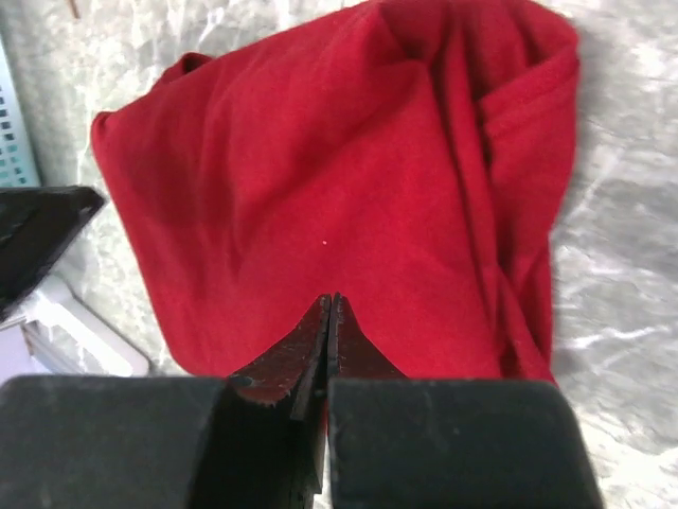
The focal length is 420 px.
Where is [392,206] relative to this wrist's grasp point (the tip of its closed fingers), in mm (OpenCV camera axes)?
(24, -37, 22)

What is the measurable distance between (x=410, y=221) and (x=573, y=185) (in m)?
0.064

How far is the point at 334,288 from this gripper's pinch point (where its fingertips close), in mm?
52

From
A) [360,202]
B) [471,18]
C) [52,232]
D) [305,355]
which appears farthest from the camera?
[52,232]

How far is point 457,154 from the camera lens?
156mm

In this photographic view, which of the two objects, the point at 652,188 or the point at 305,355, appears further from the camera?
the point at 652,188

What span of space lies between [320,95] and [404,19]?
3.8cm

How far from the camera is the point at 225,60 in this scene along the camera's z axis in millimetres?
200

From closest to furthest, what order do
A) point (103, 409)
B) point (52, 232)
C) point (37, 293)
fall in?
point (103, 409), point (52, 232), point (37, 293)

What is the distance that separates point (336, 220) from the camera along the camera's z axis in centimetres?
18.4

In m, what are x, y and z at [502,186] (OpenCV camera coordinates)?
(0.060, -0.025, 0.159)

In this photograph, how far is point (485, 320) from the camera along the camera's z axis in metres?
0.177

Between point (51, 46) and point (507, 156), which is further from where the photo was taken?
point (51, 46)

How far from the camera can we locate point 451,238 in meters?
0.168

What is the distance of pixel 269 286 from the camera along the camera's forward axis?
0.729 feet

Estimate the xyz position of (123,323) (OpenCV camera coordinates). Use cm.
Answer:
(-24.1, 7.7, 44.5)

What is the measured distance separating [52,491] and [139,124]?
252 millimetres

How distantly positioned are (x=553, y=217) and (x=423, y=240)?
5.1 cm

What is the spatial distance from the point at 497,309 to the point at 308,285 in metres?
0.089

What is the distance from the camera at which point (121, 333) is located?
0.457m

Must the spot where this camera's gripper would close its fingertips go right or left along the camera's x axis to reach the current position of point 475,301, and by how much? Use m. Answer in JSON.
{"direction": "right", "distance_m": 0.059}

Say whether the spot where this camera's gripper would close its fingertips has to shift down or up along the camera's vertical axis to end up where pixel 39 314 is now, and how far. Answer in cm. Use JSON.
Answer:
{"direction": "down", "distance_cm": 5.4}

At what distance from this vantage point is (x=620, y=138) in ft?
0.480

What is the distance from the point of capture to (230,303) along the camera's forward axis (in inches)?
9.92

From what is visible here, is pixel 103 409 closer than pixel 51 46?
Yes

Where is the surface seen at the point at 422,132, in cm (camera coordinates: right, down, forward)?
(2.8, -4.5, 15.4)

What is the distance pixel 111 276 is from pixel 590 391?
41.9 cm
